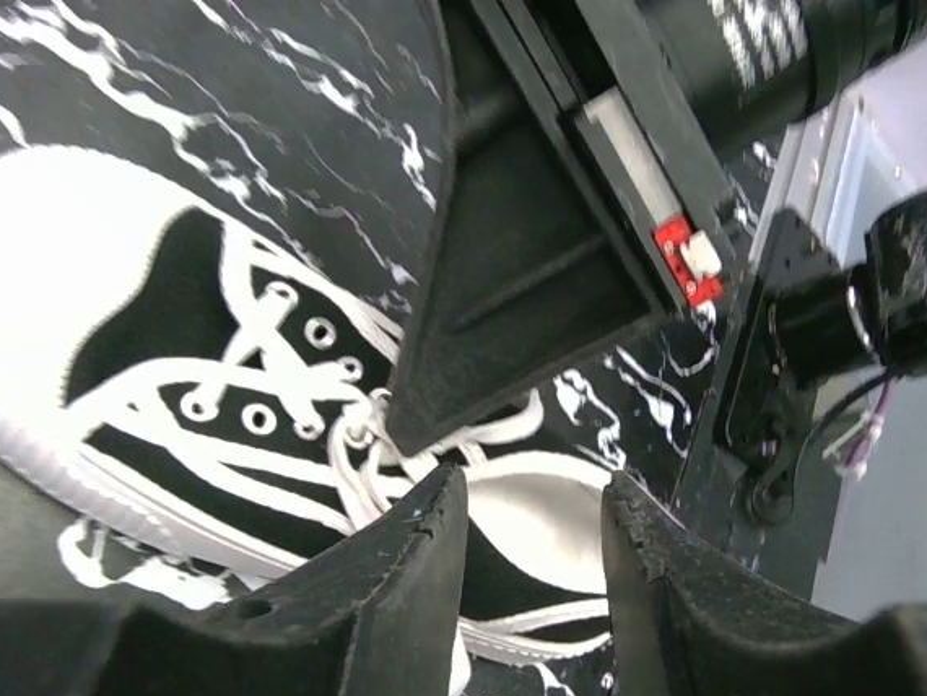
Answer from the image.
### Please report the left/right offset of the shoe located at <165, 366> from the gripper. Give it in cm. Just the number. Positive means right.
-10.0

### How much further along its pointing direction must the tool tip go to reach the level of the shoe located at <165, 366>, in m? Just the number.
0.046

